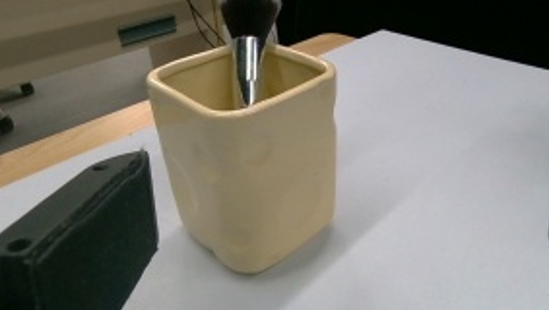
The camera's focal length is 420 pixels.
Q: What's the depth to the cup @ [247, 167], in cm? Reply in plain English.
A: The cup @ [247, 167] sits 19.9 centimeters from the camera.
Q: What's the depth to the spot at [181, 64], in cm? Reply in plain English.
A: The spot at [181, 64] sits 23.9 centimeters from the camera.
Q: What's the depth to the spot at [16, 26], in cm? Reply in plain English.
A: The spot at [16, 26] sits 123.2 centimeters from the camera.
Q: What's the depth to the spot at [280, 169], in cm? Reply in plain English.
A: The spot at [280, 169] sits 21.2 centimeters from the camera.
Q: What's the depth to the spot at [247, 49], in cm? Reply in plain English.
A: The spot at [247, 49] sits 24.1 centimeters from the camera.
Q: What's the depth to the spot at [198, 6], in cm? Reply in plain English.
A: The spot at [198, 6] sits 155.3 centimeters from the camera.
